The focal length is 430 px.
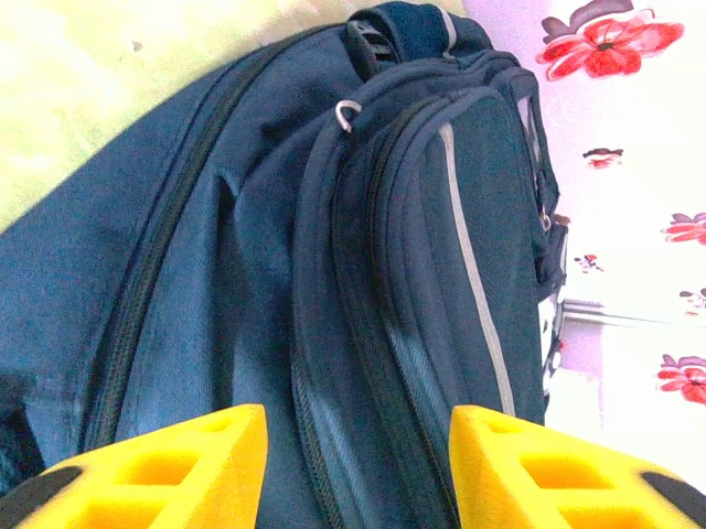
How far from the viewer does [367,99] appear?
0.178m

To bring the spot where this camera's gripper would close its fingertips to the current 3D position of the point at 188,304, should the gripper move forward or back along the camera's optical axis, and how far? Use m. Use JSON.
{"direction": "forward", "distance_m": 0.050}

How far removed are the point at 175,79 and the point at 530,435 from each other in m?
0.188

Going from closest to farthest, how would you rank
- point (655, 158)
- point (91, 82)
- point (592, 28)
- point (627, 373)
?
point (91, 82) → point (592, 28) → point (655, 158) → point (627, 373)

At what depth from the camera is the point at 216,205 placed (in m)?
0.155

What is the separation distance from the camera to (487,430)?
77mm

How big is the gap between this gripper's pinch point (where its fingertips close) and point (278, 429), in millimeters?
60

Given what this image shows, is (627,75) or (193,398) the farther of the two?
(627,75)

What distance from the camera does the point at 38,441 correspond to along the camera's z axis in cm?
13.8

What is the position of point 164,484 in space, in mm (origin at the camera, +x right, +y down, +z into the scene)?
(-31, 37, 71)

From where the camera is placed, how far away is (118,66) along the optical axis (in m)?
0.166

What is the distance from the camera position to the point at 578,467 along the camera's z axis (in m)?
0.069

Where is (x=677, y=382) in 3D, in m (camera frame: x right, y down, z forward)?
(0.569, 0.208, 0.751)

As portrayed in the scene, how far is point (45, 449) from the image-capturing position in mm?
139

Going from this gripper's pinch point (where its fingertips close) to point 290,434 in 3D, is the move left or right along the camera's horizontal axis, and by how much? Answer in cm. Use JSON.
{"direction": "left", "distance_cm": 2.2}

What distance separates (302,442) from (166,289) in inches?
2.72

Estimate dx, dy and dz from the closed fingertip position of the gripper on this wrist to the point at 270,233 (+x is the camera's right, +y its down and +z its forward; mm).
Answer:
(-31, -41, 62)

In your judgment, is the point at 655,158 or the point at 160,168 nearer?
the point at 160,168

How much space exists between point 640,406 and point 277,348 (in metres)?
0.847

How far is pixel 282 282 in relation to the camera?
0.505 feet

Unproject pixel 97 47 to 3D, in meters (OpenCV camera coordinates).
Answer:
(-0.095, -0.081, 0.160)

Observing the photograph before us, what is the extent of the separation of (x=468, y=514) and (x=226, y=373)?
3.53 inches

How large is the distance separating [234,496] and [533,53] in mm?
485

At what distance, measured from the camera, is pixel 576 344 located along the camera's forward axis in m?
0.866

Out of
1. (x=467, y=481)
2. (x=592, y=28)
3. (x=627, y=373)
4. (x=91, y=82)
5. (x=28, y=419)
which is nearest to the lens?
(x=467, y=481)

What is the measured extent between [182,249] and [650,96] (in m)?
0.487
